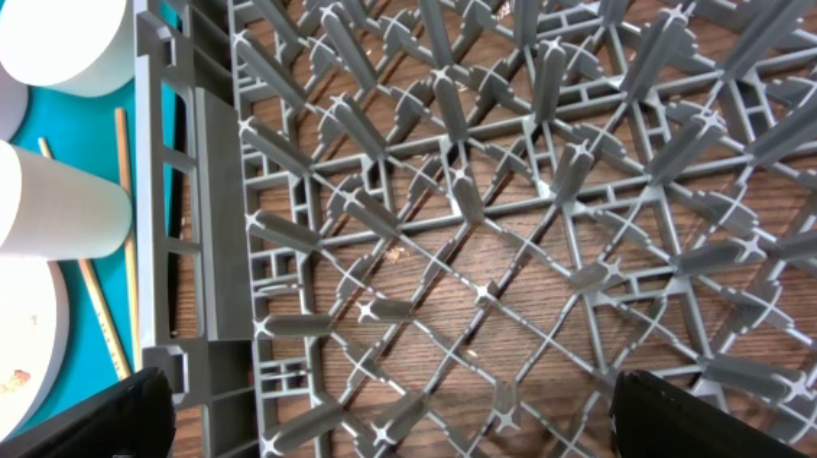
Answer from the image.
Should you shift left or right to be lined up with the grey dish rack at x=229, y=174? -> Left
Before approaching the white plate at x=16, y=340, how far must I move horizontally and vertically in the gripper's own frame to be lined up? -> 28.7 centimeters left; 15.5 centimeters down
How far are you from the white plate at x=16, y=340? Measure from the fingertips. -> 38.7 centimeters
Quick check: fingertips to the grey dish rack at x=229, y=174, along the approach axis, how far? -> 22.2 centimeters
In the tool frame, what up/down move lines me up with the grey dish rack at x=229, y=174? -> 2.7 centimeters down
